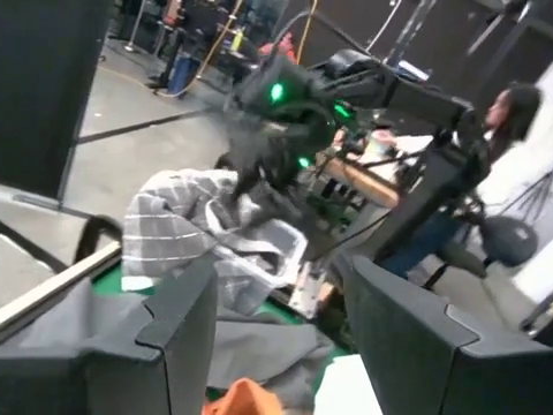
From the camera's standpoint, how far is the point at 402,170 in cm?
192.4

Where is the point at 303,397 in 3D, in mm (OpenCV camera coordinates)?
(36, 257, 504)

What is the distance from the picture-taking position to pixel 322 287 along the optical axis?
79.7cm

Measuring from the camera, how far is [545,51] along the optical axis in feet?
12.001

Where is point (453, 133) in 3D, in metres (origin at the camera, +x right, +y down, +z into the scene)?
(0.251, -0.106, 0.554)

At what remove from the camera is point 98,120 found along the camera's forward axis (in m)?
2.933

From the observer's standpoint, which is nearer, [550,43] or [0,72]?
[0,72]

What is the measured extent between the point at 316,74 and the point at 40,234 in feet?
5.423

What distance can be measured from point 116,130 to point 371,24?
8.552 feet

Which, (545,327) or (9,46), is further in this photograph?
(545,327)

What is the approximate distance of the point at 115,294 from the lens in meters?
0.533

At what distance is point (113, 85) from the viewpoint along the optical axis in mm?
3769

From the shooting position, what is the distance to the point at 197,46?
3997 millimetres

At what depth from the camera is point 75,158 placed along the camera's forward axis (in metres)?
2.308

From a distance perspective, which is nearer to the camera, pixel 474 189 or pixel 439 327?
pixel 439 327

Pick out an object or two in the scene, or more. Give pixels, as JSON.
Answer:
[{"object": "person", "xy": [507, 115]}, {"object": "checked towel", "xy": [175, 219]}]

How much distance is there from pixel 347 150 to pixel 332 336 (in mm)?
1391

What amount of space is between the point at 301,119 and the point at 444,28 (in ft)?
11.904
